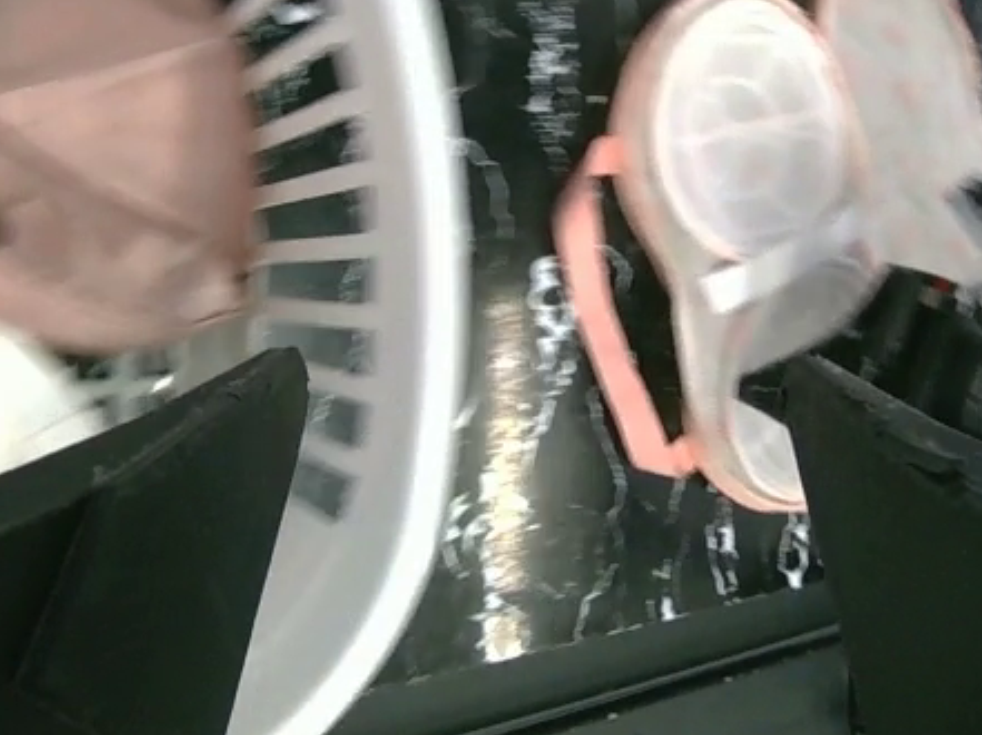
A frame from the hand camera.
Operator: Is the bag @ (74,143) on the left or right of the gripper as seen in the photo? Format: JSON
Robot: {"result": "left"}
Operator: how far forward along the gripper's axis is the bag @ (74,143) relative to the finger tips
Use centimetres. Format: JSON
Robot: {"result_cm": 9.5}
